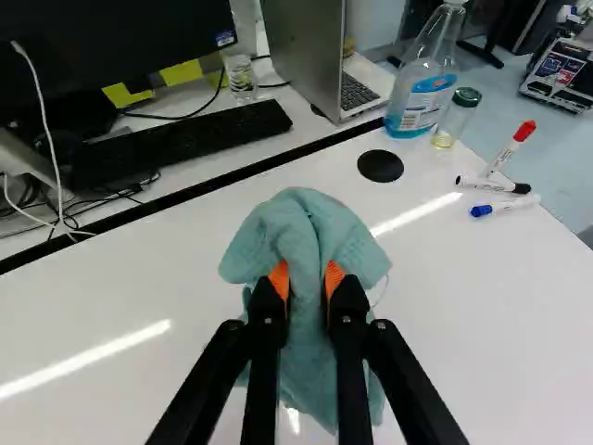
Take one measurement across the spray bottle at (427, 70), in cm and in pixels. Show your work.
Real span ≈ 10.2 cm
Endpoints: (402, 62), (456, 80)
Span in pixels = √((456 − 402)² + (80 − 62)²) = 57 px
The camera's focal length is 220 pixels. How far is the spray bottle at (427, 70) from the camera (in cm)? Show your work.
Distance = focal length × real span ÷ span in pixels = 220 × 10.2 ÷ 57 = 39.4 cm
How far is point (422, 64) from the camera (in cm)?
37.1
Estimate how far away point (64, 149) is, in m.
0.45
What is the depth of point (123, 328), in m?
0.30
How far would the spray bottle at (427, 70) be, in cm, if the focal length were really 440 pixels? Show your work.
Distance = focal length × real span ÷ span in pixels = 440 × 10.2 ÷ 57 = 78.7 cm
